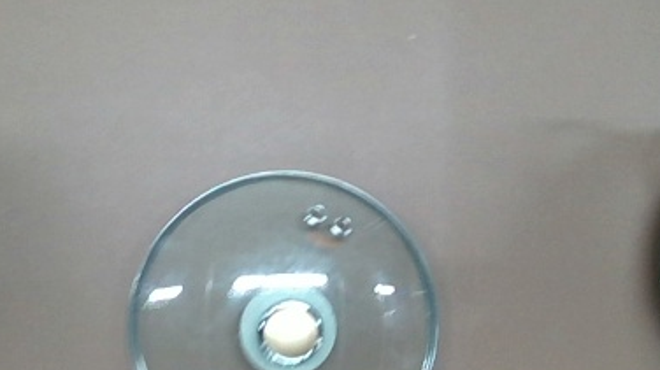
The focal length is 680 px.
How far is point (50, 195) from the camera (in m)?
0.514
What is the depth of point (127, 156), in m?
0.517
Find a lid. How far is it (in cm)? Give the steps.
Pixel: (283, 304)
Edge pixels: (130, 327), (436, 327)
Span in pixels = 436 − 130 = 306 px
Actual span ≈ 23.7 cm
Depth = focal length × actual span ÷ span in pixels = 680 × 23.7 ÷ 306 = 52.7 cm
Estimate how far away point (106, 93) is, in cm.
51.4
